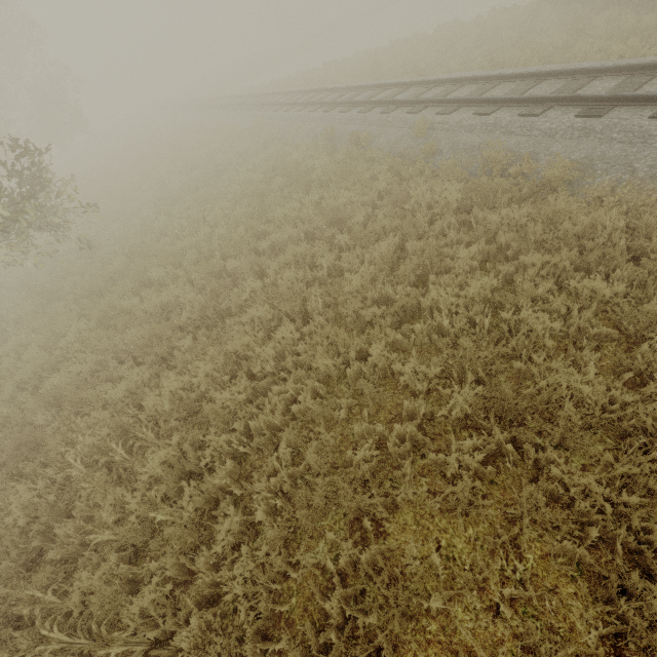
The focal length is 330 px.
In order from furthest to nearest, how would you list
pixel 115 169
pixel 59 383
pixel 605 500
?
pixel 115 169 > pixel 59 383 > pixel 605 500

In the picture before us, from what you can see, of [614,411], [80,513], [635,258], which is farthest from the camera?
[635,258]

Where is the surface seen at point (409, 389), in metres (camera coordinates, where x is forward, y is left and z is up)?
(4.40, -1.08, -0.82)

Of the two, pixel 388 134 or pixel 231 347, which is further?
pixel 388 134

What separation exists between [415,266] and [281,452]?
3647 millimetres

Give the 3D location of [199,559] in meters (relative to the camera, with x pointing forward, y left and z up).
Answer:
(3.36, 1.32, -2.37)

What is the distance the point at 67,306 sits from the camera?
31.5 ft

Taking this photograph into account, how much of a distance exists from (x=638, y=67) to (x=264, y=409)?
1019 cm

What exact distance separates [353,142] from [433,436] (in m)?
9.09

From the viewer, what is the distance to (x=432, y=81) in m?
10.9

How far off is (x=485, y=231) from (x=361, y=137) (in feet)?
18.5

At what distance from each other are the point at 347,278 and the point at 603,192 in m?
4.42

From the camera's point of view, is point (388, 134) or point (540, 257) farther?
point (388, 134)

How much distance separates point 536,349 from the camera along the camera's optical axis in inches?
155

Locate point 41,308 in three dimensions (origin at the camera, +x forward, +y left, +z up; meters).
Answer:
(9.57, 8.36, 0.58)

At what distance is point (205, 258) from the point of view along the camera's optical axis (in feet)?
29.6

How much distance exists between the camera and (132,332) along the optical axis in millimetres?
6672

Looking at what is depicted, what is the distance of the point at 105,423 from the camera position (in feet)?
16.8

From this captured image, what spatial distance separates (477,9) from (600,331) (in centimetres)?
3376

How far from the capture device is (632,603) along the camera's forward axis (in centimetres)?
236

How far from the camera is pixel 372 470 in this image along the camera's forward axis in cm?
378

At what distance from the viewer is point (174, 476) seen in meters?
4.28

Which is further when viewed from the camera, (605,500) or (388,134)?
(388,134)
